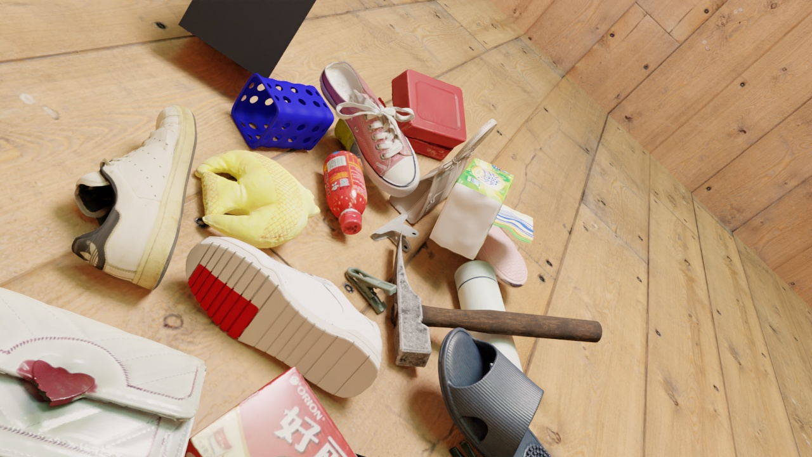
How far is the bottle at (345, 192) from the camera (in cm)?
86.1
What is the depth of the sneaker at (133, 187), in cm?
62.0
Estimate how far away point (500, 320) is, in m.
0.810
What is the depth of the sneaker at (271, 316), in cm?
64.9
